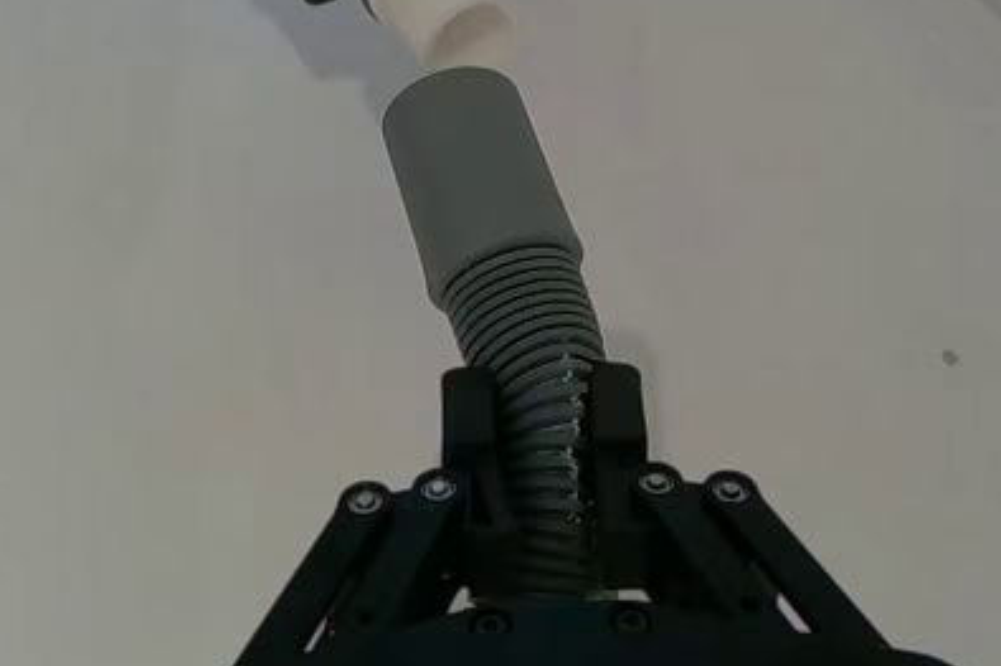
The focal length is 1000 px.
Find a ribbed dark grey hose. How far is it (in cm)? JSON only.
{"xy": [500, 249], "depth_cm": 17.7}
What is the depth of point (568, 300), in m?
0.17
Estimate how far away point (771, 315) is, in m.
0.33
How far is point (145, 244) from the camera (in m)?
0.31
